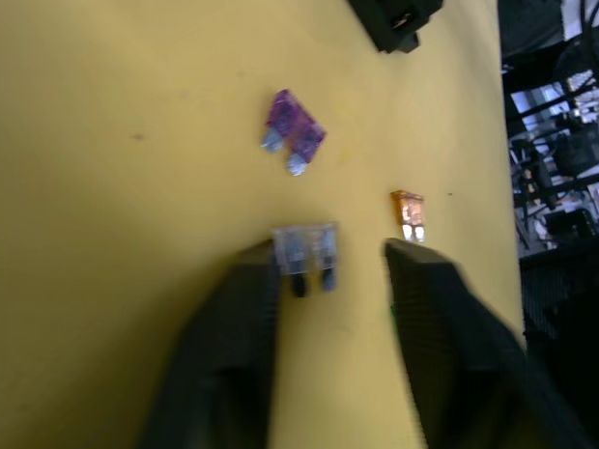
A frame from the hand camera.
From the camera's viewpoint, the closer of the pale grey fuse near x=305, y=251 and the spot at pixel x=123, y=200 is the spot at pixel x=123, y=200.
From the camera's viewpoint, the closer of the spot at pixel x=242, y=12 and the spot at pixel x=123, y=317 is the spot at pixel x=123, y=317.
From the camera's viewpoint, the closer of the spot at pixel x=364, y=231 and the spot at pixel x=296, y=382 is the spot at pixel x=296, y=382.
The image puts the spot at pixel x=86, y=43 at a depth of 0.071 m.
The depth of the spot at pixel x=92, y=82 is 0.069 m.
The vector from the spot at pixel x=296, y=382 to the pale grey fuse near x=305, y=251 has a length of 0.031 m.
